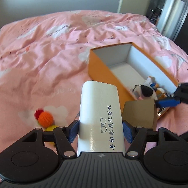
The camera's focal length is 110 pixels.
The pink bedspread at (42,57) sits four hundred nine millimetres from the camera.
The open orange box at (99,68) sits three hundred thirty-two millimetres from the camera.
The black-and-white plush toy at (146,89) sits three hundred one millimetres from the camera.
